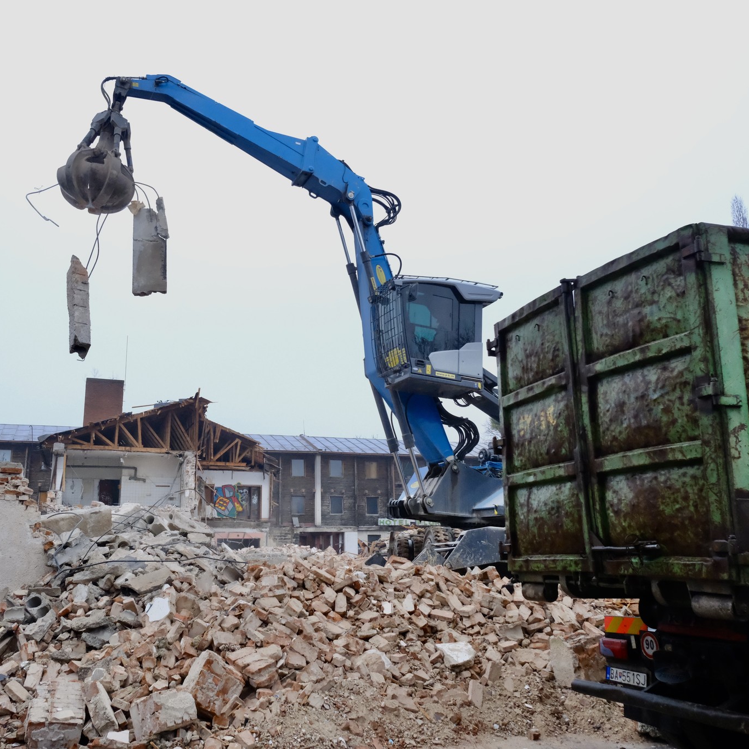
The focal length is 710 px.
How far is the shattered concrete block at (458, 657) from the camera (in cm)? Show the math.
Edge pixels: (437, 650), (475, 650)
True size ≈ 35.0 cm
Size in the image = 475 − 437 = 38 px
Depth = focal length × true size / size in the image = 710 × 35.0 / 38 = 653.9 cm
